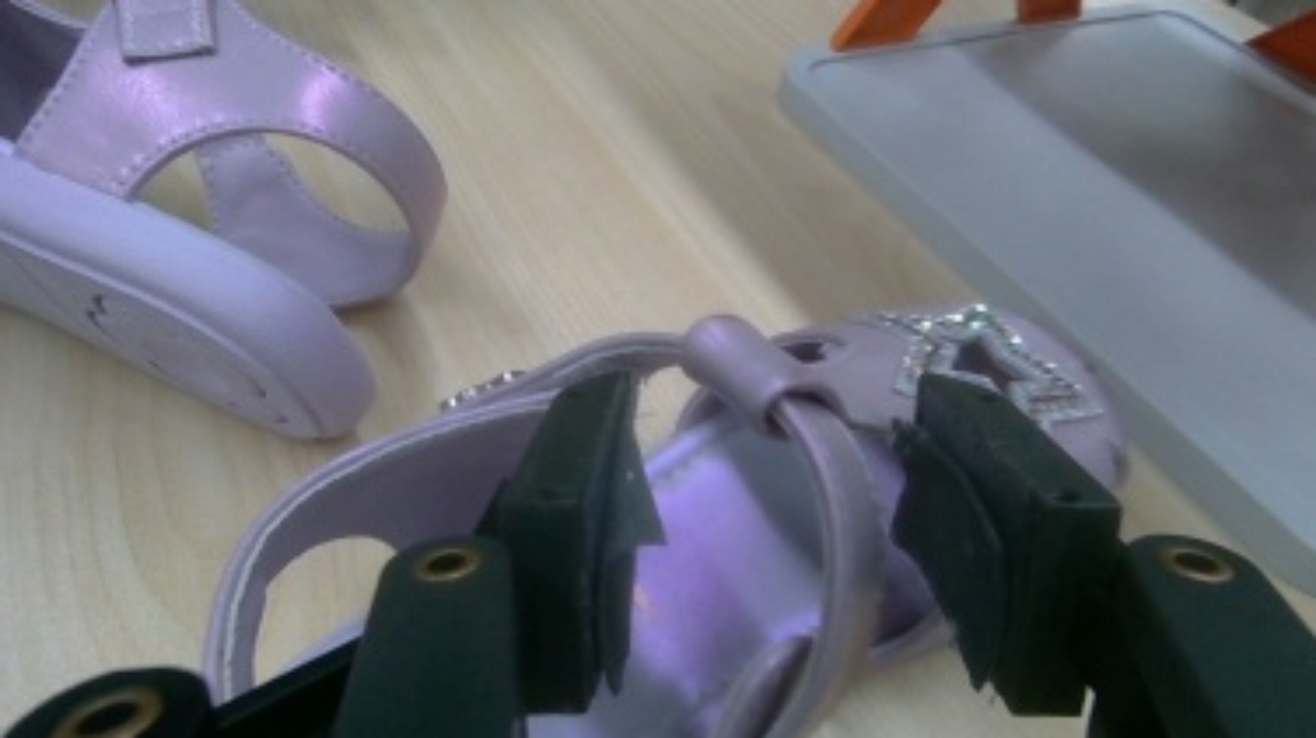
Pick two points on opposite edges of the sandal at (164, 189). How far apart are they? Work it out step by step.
True size: about 6.9 cm
Edges: (95, 342), (246, 11)
Size in the image = sqrt((246 - 95)^2 + (342 - 11)^2) = 364 px
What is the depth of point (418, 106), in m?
0.24
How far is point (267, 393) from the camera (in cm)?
13.4
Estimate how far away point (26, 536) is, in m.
0.14
